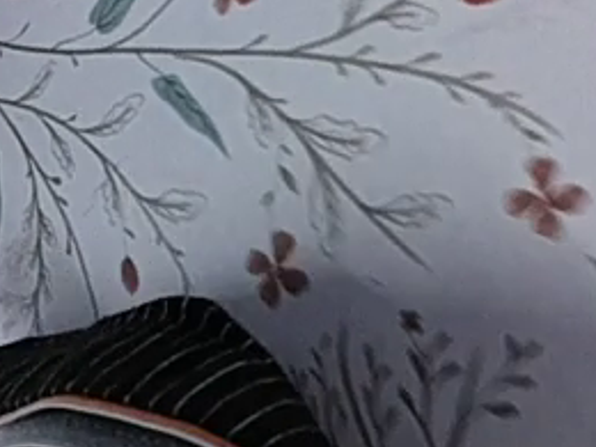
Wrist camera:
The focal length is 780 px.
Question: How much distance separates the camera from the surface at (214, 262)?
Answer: about 16.1 cm

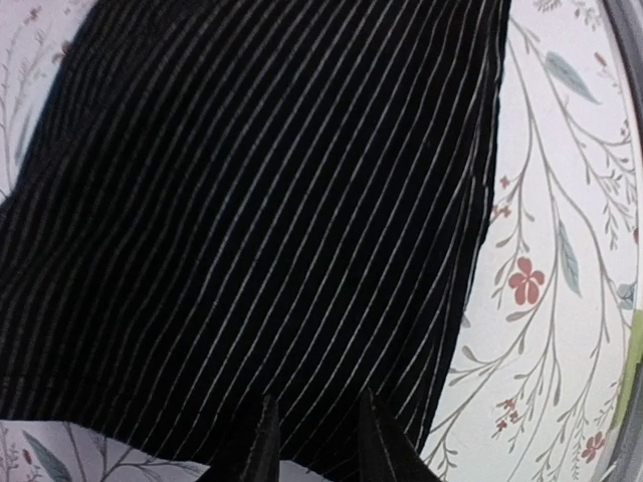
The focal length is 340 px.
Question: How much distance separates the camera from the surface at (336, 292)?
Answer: about 10.1 cm

